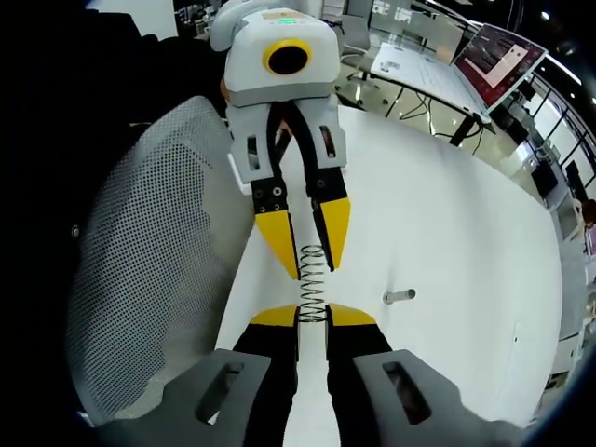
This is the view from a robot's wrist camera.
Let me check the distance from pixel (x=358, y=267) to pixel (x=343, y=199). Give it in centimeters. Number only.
14.6
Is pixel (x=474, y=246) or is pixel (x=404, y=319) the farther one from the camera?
pixel (x=474, y=246)
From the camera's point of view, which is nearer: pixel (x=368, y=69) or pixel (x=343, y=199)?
pixel (x=343, y=199)
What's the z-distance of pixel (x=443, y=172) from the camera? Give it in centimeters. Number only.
34.3
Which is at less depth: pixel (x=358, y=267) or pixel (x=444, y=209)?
pixel (x=358, y=267)
